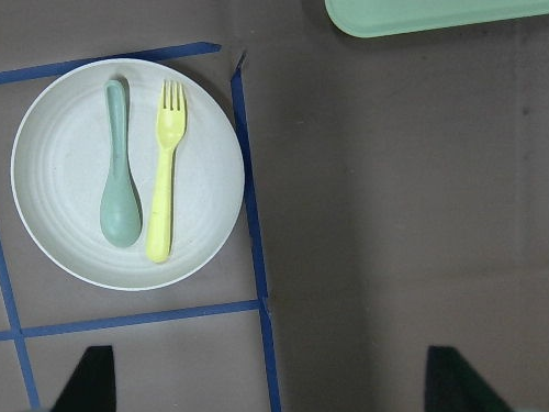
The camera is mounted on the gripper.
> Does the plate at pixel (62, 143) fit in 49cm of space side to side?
yes
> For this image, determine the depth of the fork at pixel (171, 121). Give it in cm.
43.3cm from the camera.
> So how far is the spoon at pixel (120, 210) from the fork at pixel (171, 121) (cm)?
About 9.2cm apart.
